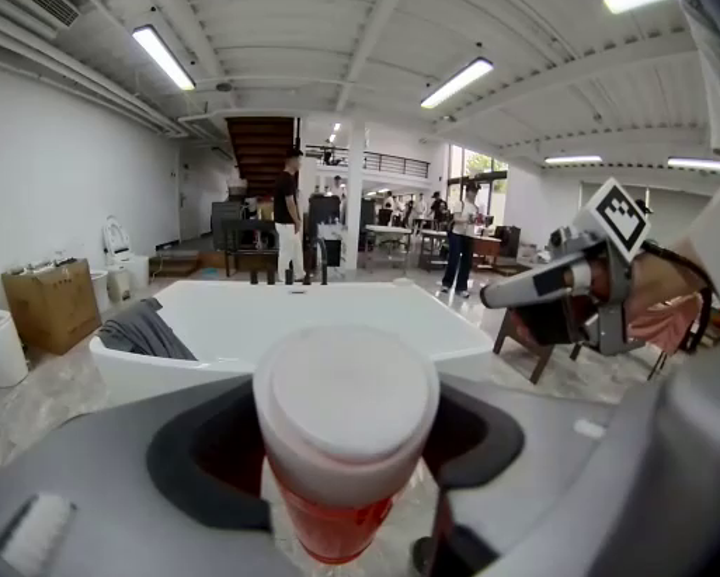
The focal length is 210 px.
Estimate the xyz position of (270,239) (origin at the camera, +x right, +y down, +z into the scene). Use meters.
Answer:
(-1.578, -0.864, 3.467)

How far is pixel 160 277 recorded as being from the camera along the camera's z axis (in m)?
2.378

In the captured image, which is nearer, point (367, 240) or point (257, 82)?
point (257, 82)

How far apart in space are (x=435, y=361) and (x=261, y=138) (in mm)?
4572

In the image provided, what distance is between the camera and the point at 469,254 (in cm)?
278.4

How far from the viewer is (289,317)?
1.136m

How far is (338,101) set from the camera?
247.6 centimetres

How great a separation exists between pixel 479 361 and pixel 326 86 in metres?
3.629

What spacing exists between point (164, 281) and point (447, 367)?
3451mm

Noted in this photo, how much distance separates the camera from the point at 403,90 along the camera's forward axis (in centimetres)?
233.8

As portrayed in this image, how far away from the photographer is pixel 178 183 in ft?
10.699

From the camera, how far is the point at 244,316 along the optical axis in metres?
1.070

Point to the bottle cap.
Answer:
[345,399]

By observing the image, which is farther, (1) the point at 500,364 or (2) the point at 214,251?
(2) the point at 214,251

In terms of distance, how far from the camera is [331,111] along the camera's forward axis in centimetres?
275.9

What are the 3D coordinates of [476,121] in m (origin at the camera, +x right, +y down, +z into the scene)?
(2.191, -2.940, 2.976)

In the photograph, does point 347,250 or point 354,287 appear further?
point 347,250

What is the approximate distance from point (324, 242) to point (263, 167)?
264.7 cm

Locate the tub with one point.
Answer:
[303, 315]
